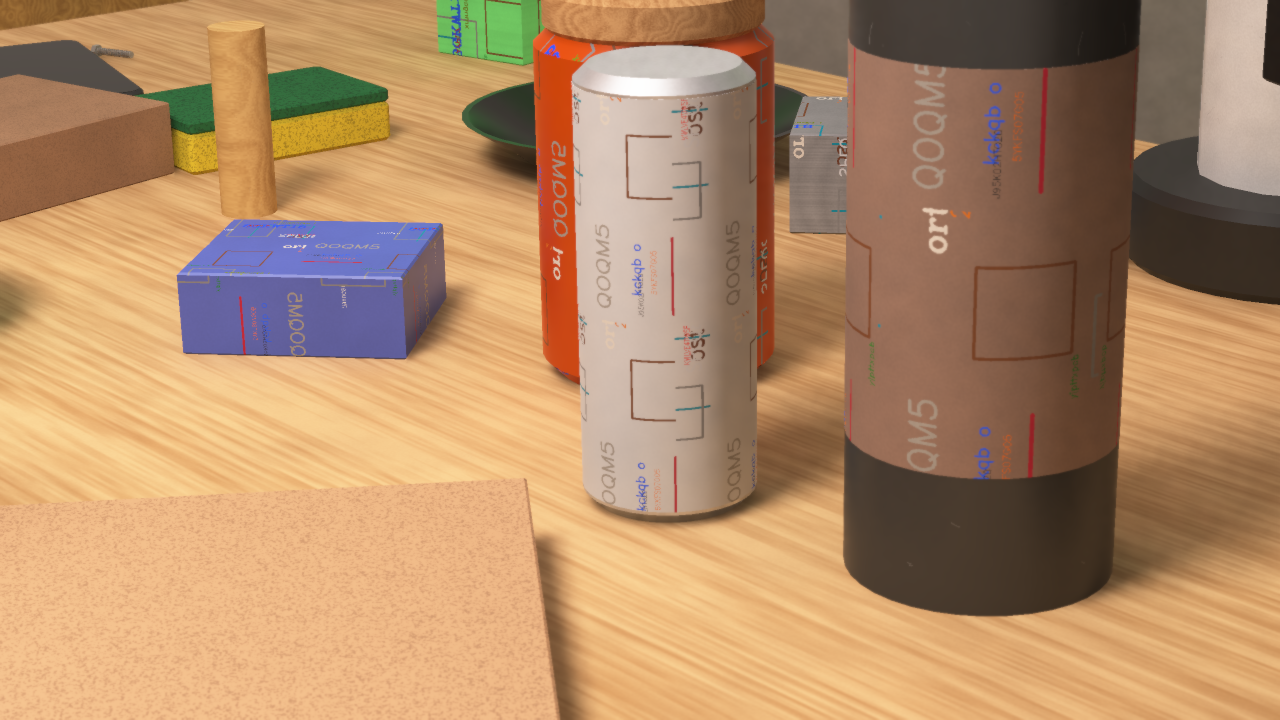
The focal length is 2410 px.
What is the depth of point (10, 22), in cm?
273.8
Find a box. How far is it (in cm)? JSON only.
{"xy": [313, 289], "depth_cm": 85.4}
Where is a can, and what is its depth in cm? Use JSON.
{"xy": [666, 280], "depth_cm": 68.6}
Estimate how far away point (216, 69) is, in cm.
101.9
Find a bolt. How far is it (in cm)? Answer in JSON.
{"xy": [111, 52], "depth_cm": 135.5}
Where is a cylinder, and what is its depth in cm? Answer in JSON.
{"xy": [242, 119], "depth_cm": 102.3}
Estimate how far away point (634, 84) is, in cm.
67.1
